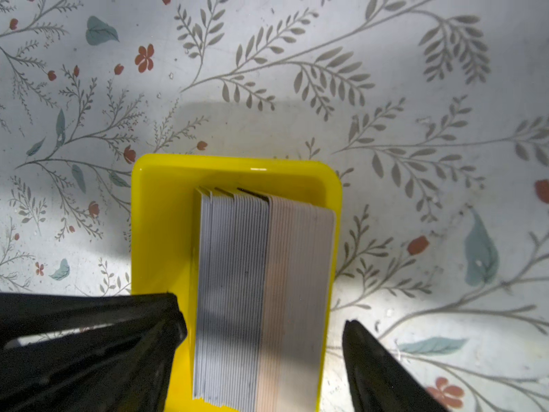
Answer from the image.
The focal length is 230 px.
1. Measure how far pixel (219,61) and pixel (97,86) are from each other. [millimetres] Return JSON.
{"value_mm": 99}
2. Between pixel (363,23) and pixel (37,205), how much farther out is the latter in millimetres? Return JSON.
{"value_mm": 75}
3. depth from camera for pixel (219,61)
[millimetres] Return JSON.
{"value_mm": 132}
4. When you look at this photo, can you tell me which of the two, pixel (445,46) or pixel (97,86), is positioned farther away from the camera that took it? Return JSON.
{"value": "pixel (97,86)"}
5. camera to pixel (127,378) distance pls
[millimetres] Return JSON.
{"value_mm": 63}
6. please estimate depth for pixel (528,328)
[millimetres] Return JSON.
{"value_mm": 106}
